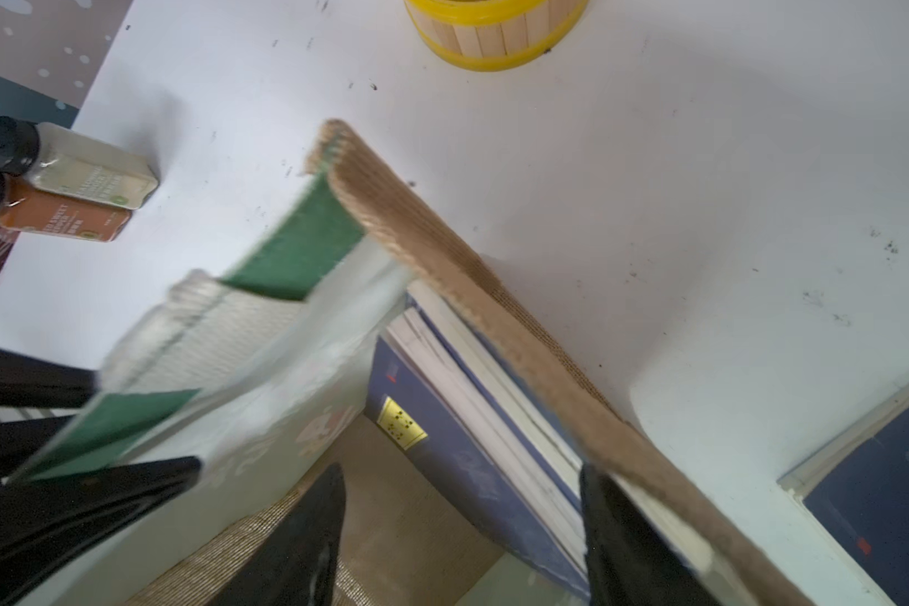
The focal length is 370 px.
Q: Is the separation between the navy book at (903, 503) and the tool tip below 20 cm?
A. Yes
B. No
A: B. No
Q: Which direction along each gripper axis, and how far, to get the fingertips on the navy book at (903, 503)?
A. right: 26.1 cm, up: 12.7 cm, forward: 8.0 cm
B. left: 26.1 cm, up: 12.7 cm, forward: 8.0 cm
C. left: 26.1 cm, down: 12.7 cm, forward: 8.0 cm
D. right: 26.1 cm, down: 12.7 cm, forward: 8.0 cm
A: D. right: 26.1 cm, down: 12.7 cm, forward: 8.0 cm
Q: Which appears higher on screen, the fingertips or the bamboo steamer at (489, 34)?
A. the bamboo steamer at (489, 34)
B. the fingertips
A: A. the bamboo steamer at (489, 34)
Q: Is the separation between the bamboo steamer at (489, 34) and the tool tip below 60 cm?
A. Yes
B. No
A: A. Yes
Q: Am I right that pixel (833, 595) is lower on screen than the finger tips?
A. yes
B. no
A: A. yes
